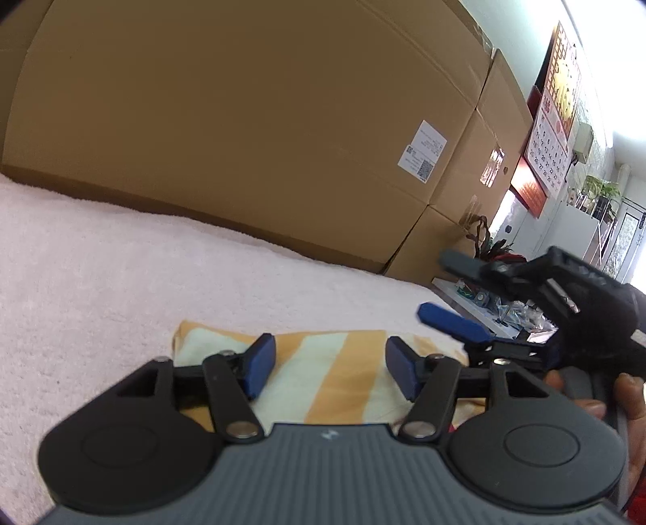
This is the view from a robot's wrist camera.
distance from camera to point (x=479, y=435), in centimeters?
5.5 cm.
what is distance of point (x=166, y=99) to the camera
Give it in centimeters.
26.6 cm.
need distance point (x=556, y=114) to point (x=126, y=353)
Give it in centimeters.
118.4 cm.
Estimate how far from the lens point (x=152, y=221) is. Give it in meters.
0.301 m.
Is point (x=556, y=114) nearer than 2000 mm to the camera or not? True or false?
True.
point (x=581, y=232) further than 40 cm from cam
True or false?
True.
